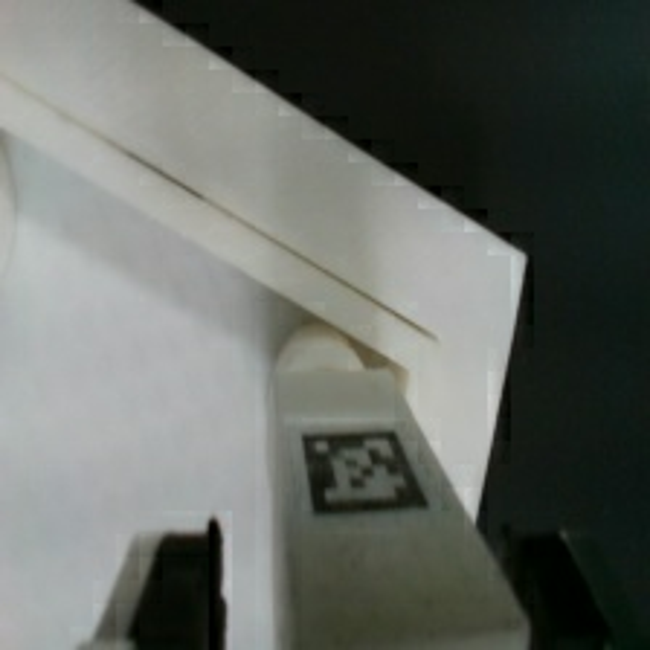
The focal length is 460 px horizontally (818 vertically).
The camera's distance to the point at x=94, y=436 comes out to 144mm.
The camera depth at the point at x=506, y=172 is 153mm.
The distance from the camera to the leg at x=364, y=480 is 73mm.
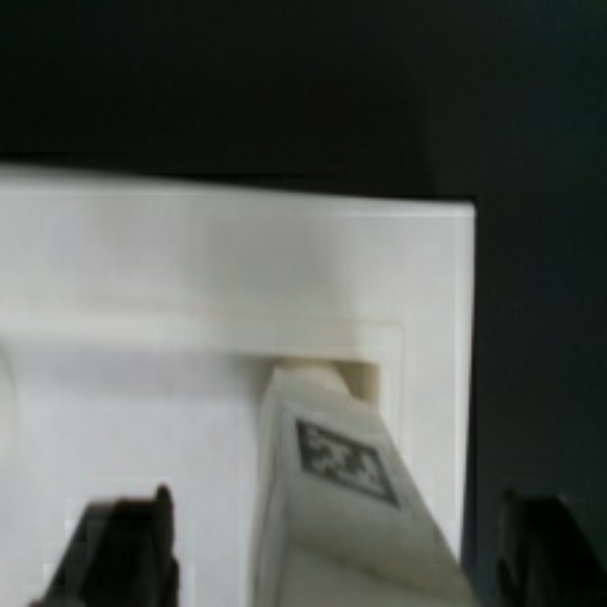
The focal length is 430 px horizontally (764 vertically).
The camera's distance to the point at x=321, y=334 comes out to 121mm.
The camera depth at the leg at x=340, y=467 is 87mm.
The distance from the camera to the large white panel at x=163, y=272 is 117mm.
